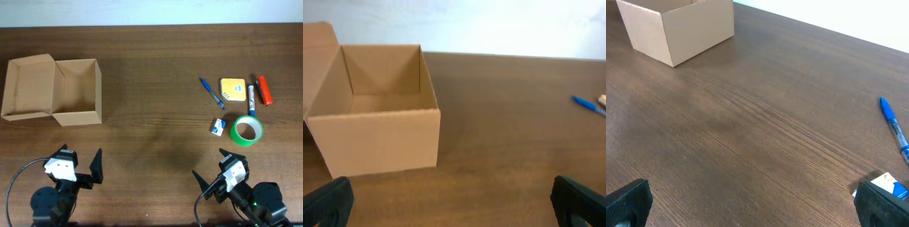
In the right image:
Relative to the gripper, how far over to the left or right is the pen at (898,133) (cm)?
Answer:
I'd say 21.1 cm to the right.
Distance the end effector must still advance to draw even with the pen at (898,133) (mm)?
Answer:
200 mm forward.
